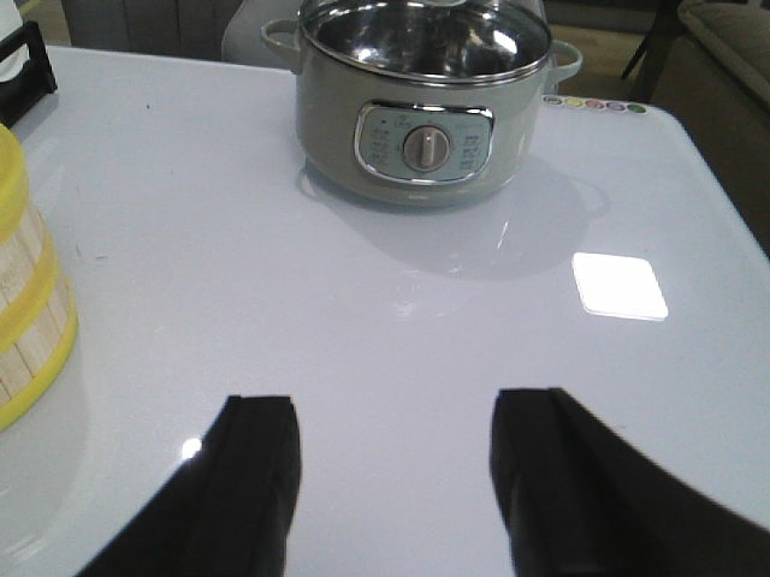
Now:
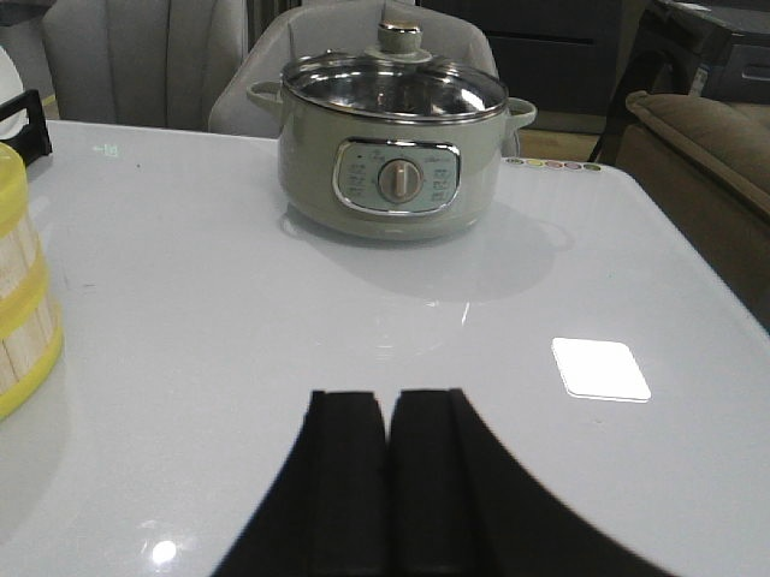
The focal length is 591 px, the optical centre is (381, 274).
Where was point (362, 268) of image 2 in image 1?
[384, 238]
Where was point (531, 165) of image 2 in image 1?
[569, 105]
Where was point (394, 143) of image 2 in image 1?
[421, 108]
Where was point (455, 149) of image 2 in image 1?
[488, 113]
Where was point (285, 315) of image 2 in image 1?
[303, 295]
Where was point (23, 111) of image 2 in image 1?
[23, 46]
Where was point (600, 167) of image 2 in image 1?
[645, 108]
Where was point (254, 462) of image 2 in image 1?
hidden
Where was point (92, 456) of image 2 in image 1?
[110, 459]
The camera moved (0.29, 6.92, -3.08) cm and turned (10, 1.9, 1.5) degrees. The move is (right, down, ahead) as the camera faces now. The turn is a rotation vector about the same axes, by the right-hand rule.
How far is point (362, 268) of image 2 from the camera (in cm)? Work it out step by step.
In image 1: (384, 238)
Lens distortion: small
Corrected for the turn = (384, 238) rotated by (-10, -1.9, -1.5) degrees = (365, 342)
Shift in y = 342 - 268 = 74 px
Pixels from centre = 342 - 274 = 68 px
Depth = (focal length * move down - pixels from centre * move ahead) / shift = (591 * 6.92 - 68 * (-3.08)) / 74 = (4089.72 - (-209.44)) / 74 = 4299.16 / 74 = 58.1 cm
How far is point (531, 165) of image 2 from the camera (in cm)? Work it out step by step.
In image 1: (569, 105)
Lens distortion: small
Corrected for the turn = (569, 105) rotated by (-10, -1.9, -1.5) degrees = (539, 209)
Shift in y = 209 - 165 = 44 px
Pixels from centre = 209 - 274 = -65 px
Depth = (focal length * move down - pixels from centre * move ahead) / shift = (591 * 6.92 - (-65) * (-3.08)) / 44 = (4089.72 - 200.2) / 44 = 3889.52 / 44 = 88.4 cm
